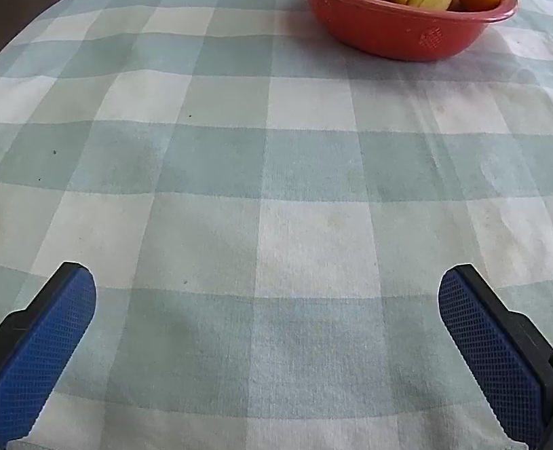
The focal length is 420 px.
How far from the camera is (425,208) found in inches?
8.16

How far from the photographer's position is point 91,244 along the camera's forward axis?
0.627 ft

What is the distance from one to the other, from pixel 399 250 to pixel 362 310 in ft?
0.121

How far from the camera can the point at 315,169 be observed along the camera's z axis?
224 millimetres

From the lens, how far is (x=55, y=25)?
1.069ft

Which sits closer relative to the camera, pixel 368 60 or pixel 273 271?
pixel 273 271

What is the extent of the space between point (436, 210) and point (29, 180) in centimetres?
22.6

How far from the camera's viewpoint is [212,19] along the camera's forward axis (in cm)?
32.5

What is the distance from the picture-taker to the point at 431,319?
6.71 inches

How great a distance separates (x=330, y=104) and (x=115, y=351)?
0.625 feet

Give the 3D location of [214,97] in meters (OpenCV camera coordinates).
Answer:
(-0.040, -0.081, 0.260)

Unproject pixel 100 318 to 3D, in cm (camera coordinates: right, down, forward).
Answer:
(-7.5, 4.3, 16.8)

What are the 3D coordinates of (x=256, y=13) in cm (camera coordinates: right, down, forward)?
(-1.7, -18.3, 33.3)

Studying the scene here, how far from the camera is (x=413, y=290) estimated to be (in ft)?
0.589

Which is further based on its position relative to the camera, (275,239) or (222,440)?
(275,239)

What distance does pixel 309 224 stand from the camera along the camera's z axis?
20.1 cm

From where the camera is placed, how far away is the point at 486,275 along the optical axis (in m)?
0.182

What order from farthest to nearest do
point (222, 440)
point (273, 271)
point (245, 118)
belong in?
1. point (245, 118)
2. point (273, 271)
3. point (222, 440)

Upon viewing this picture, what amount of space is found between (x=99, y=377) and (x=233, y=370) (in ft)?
0.177

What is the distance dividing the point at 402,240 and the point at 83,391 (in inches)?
6.14

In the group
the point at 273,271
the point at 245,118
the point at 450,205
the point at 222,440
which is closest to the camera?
the point at 222,440

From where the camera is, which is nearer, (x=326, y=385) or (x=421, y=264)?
(x=326, y=385)

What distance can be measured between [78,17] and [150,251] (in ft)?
0.931
